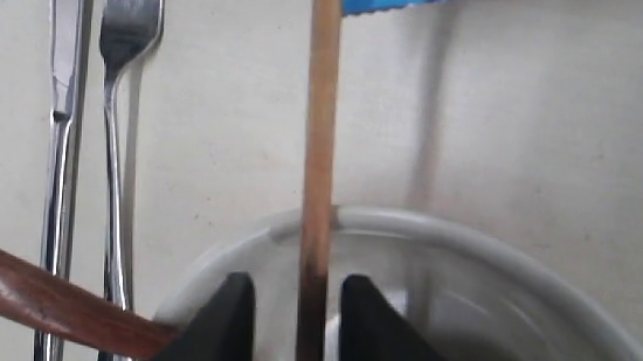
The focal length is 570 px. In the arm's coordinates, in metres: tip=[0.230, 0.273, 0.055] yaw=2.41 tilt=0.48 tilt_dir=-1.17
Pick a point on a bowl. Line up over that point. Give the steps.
Bowl: pixel (500, 317)
Spot straight below the gripper: (362, 261)
Offset right in the picture ≈ 0.038 m
Offset up in the picture ≈ -0.010 m
Picture right, in the arm's axes = (cos(yaw), sin(yaw)) = (cos(2.41), sin(2.41)) = (-0.744, 0.668)
Picture up, in the arm's axes = (-sin(yaw), cos(yaw)) = (-0.668, -0.744)
Move = offset right * picture right + offset up * picture up = 0.038 * (-0.744, 0.668) + (-0.010) * (-0.668, -0.744) = (-0.022, 0.033) m
New position = tip + move = (0.230, 0.273) + (-0.022, 0.033) = (0.208, 0.306) m
Length of the move = sqrt((-0.022)^2 + 0.033^2) = 0.040 m
Lined up before the move (within 0.02 m)? 0.040 >= 0.02, so no
